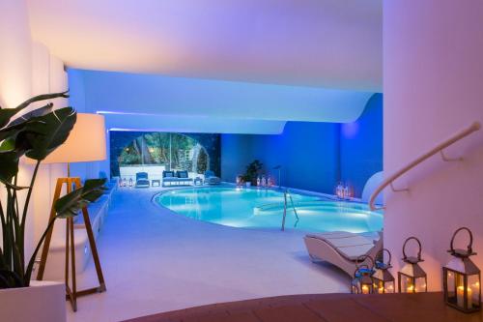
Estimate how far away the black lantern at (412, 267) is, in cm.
231.1
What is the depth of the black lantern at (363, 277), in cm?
267.8
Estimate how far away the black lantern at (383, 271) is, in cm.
250.6
